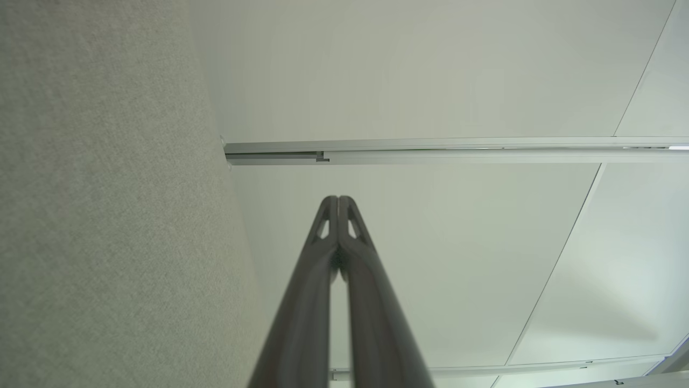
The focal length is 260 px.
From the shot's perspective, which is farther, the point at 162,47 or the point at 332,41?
the point at 332,41

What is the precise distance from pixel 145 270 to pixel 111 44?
0.566ft

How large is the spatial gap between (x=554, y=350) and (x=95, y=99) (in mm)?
1694

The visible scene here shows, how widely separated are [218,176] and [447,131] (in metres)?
0.54

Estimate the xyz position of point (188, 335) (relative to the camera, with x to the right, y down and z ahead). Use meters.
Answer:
(-0.154, 0.150, 0.254)

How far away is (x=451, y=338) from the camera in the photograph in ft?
3.62

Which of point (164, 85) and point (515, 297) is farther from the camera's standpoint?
point (515, 297)

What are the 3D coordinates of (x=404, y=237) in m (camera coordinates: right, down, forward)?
(0.189, 0.169, 0.836)

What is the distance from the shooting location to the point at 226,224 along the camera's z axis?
378mm

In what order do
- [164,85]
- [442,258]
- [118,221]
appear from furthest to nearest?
[442,258], [164,85], [118,221]

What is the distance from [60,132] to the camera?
0.475 ft

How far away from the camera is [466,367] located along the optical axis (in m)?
1.22

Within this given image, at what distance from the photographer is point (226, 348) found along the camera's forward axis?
0.33m

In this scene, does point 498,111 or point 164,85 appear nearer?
point 164,85

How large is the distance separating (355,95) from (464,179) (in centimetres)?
38.2

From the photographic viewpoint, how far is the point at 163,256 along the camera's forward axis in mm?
229

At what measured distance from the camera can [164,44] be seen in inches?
10.00

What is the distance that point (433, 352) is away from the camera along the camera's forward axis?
1145 mm

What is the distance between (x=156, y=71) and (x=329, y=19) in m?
0.41

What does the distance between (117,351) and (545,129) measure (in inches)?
33.91

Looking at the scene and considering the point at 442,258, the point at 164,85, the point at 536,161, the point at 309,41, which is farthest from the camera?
the point at 442,258

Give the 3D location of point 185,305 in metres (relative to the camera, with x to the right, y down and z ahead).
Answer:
(-0.156, 0.119, 0.255)

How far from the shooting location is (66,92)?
149mm
